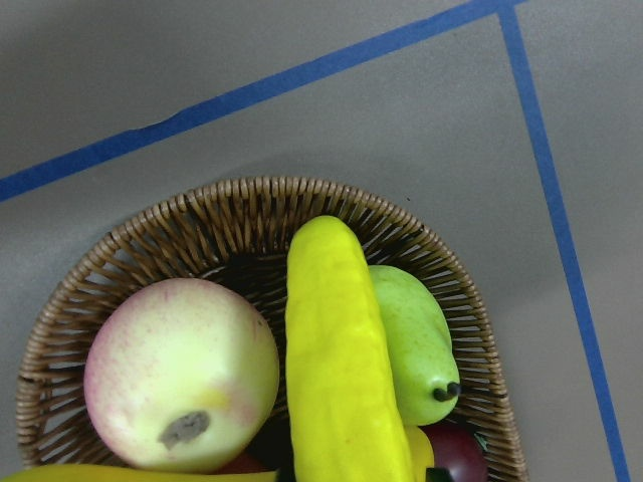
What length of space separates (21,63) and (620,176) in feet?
1.093

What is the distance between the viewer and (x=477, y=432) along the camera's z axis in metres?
0.260

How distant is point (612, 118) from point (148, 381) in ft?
0.937

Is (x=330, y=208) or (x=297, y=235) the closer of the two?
(x=297, y=235)

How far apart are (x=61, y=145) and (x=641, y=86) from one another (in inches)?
12.71

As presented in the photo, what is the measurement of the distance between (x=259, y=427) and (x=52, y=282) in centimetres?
13.4

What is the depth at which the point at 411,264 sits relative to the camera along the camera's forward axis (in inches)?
9.47

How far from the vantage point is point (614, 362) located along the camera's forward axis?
1.009 ft

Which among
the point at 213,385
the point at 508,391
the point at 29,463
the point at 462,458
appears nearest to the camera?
the point at 213,385

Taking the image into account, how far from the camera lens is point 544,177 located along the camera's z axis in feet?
0.896

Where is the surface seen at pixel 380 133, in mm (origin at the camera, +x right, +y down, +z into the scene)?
(32, -58, 252)

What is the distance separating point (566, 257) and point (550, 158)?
0.207 ft

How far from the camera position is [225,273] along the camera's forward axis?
24.0cm

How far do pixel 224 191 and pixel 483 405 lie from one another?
18.0cm

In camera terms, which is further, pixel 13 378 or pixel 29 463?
pixel 13 378

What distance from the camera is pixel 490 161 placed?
0.872 feet

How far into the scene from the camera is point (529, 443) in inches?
12.16

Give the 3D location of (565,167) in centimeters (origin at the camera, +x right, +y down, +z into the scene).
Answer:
(14.4, -4.3, 27.4)

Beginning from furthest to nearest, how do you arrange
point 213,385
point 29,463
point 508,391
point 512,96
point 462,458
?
point 508,391, point 512,96, point 462,458, point 29,463, point 213,385

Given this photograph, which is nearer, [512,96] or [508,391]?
[512,96]

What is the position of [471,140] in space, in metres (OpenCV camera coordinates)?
(0.085, -0.056, 0.262)

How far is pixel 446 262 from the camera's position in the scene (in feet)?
0.761

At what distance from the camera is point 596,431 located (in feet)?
1.037
